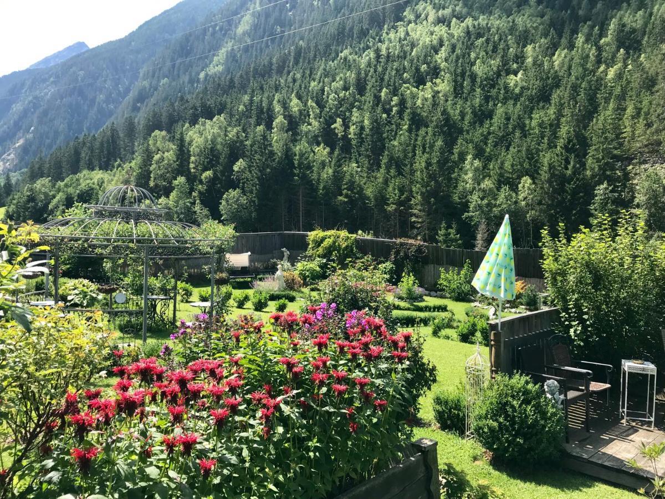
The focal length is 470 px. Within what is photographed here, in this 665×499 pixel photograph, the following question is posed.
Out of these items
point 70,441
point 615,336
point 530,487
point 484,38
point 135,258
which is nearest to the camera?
point 70,441

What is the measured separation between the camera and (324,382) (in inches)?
113

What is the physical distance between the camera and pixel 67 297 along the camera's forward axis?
10414 millimetres

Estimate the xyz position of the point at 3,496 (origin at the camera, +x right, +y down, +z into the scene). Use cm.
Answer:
(-154, 115, 218)

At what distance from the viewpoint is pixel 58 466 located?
209cm

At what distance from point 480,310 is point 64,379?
13.3 meters

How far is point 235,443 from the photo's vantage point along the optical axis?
236 cm

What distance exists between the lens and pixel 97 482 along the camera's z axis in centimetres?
197

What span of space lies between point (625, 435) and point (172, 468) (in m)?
5.41

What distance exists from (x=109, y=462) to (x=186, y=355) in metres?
1.98

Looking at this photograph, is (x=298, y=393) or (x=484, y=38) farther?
(x=484, y=38)

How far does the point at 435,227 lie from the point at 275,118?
135 ft

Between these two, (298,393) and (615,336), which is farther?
(615,336)

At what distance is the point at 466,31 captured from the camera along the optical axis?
7562 centimetres

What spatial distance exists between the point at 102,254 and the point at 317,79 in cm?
7287

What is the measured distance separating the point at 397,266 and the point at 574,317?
1708cm

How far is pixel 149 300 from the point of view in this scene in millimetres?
11797

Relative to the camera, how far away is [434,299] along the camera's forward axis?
65.6ft

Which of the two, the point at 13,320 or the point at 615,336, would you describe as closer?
the point at 13,320

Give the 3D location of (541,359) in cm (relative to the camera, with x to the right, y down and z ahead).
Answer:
(291, 152, 649)

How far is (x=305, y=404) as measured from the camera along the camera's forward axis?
105 inches

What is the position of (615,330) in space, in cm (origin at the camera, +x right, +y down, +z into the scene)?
(400, 115, 661)

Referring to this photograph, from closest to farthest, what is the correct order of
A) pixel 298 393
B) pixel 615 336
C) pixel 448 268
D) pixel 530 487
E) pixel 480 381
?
pixel 298 393 < pixel 530 487 < pixel 480 381 < pixel 615 336 < pixel 448 268
